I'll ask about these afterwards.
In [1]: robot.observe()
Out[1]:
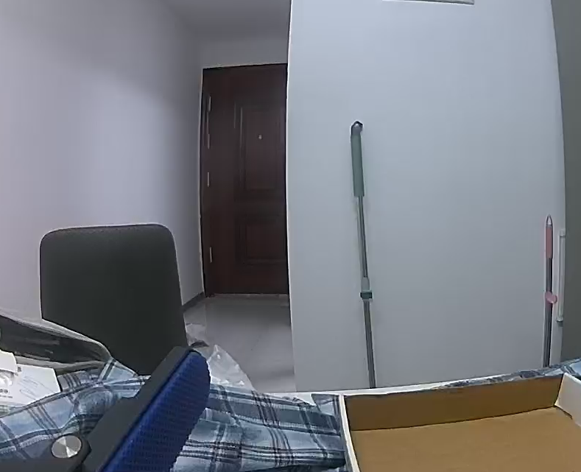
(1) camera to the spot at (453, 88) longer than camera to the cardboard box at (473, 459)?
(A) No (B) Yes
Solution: B
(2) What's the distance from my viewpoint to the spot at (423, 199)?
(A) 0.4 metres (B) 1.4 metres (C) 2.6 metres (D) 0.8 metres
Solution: B
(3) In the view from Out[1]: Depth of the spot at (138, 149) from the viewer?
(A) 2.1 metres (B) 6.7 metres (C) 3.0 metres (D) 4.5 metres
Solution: C
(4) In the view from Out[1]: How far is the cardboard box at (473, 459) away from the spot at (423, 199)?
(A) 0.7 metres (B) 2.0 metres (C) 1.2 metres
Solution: C
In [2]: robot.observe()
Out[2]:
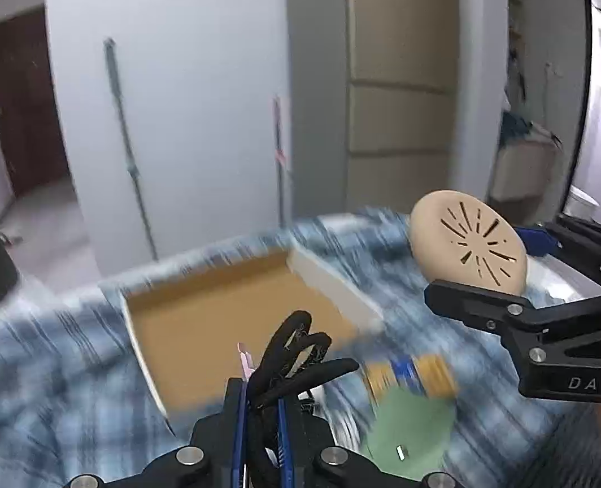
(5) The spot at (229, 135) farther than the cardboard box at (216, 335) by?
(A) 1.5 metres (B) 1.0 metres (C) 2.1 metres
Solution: B
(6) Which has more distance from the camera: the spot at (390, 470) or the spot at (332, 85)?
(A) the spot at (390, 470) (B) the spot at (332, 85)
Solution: B
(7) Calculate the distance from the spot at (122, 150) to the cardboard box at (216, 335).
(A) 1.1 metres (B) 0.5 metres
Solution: A
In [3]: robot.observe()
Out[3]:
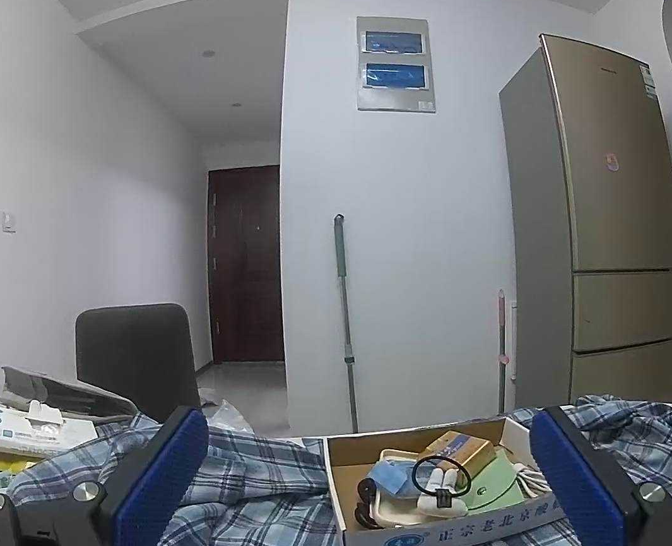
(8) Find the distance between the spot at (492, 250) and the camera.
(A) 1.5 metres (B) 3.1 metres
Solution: A
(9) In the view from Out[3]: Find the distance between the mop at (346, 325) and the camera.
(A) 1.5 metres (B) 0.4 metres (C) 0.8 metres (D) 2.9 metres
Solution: A
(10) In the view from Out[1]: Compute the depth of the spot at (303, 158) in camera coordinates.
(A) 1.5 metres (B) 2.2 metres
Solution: A
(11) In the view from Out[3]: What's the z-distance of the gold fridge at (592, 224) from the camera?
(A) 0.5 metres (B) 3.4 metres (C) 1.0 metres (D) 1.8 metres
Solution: C
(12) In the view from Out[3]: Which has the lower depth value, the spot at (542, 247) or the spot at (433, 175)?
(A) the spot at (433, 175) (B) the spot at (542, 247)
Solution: B
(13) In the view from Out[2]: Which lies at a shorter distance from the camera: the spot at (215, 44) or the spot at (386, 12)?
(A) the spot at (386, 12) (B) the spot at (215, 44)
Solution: A
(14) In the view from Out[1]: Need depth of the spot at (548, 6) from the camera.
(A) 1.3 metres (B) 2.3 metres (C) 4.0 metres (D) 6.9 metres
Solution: A
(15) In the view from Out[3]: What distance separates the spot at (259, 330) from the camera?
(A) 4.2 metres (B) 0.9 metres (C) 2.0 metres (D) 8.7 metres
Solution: A
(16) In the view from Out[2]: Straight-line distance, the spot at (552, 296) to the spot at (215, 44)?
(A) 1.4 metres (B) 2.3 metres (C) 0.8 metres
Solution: A
